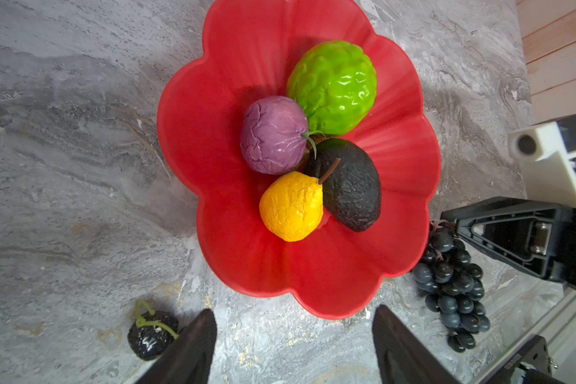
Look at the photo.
If the robot picked up the red flower-shaped fruit bowl at (262, 27), it would carry it to the dark avocado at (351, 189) by moving it to the right in the frame.
To line the bumpy green ball up with the gripper, the robot's other arm would have to move it in this image to the left.
On the horizontal axis of the image, the purple fruit at (275, 128) is positioned relative to the gripper on the left.
Looking at the image, the dark avocado is positioned relative to the bumpy green ball in this vertical direction: down.
Considering only the image's vertical axis, the way the bumpy green ball lies from the yellow fruit at (290, 205) is up.
